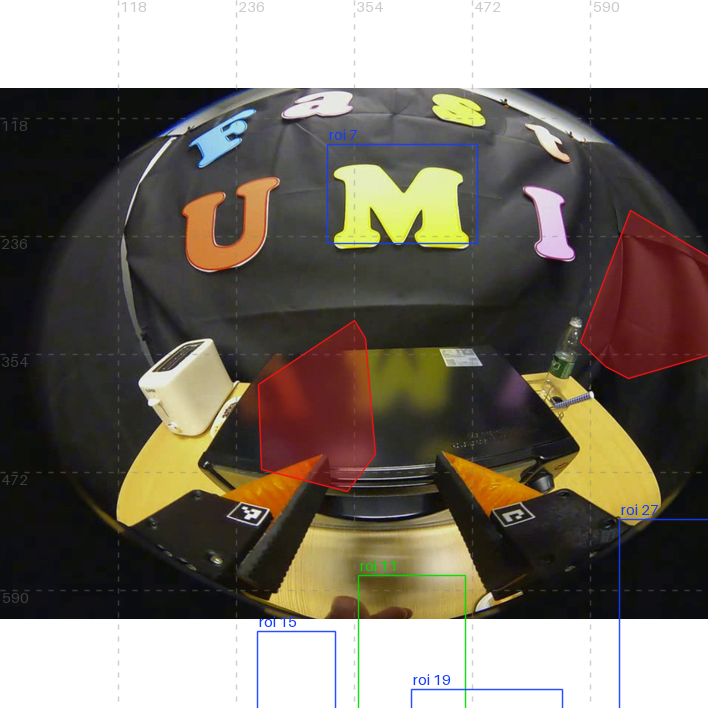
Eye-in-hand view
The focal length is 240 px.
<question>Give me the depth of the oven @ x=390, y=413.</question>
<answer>17.0 centimetres.</answer>
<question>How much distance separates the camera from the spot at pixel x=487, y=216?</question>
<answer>39.0 centimetres.</answer>
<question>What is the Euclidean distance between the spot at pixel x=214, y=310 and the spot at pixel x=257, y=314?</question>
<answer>13.2 centimetres.</answer>
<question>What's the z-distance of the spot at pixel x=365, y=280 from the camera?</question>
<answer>48.2 centimetres.</answer>
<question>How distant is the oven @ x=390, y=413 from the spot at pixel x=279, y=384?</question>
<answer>11.5 centimetres.</answer>
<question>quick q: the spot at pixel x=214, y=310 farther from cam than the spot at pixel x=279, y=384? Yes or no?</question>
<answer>Yes.</answer>
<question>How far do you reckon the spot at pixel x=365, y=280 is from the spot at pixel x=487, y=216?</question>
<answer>34.0 centimetres.</answer>
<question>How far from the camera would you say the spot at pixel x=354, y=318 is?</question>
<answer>51.8 centimetres.</answer>
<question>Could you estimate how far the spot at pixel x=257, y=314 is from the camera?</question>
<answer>52.4 centimetres.</answer>
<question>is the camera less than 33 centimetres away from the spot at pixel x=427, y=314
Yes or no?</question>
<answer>No.</answer>
